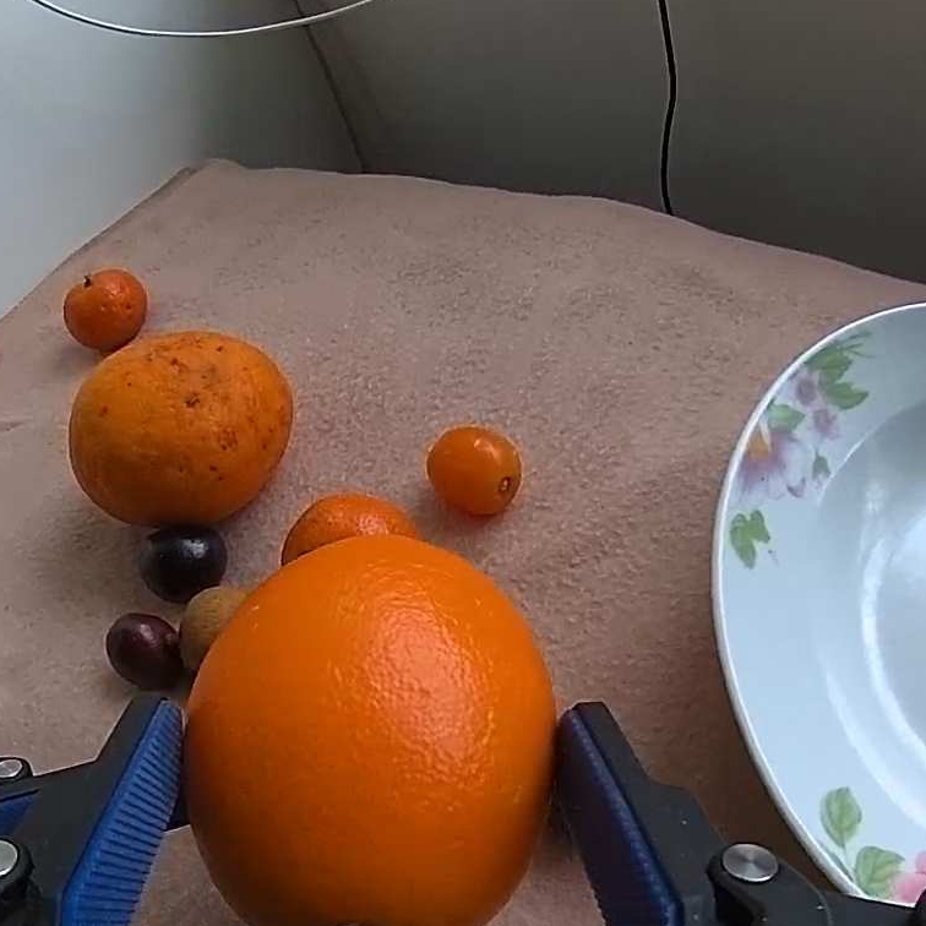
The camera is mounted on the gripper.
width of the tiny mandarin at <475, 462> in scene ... 27 mm
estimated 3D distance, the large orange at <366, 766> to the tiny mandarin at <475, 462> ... 123 mm
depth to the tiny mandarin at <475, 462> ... 206 mm
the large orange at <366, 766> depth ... 97 mm
